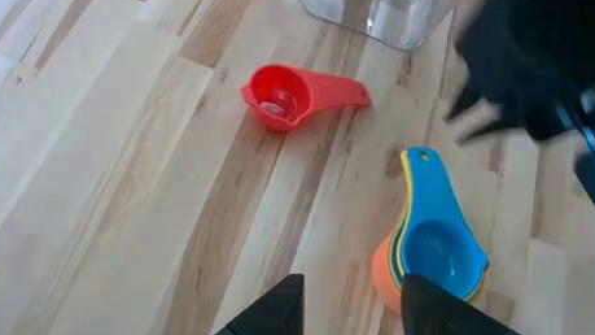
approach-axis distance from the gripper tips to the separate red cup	32.6 cm.
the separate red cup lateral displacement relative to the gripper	Left: 4.3 cm.
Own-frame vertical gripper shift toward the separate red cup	Up.
